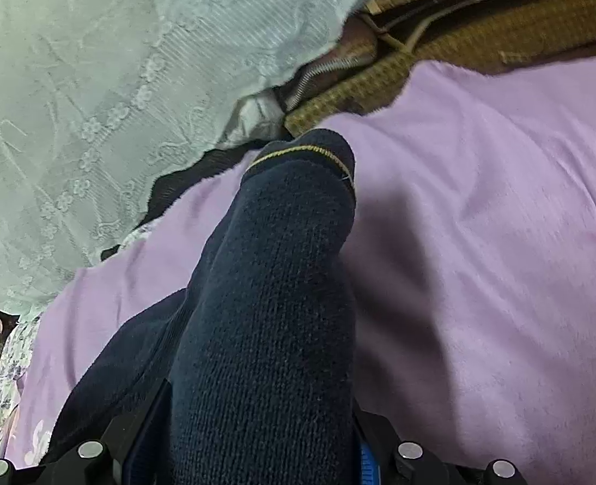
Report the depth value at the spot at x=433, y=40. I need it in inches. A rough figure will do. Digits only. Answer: 14
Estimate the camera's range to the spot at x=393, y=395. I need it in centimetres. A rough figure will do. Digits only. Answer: 13
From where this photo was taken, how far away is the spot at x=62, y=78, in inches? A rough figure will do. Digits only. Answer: 16
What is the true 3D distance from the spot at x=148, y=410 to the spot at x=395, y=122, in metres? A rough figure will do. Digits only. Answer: 0.23
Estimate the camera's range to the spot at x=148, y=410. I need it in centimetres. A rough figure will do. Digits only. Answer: 8
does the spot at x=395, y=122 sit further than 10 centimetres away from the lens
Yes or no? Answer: Yes.
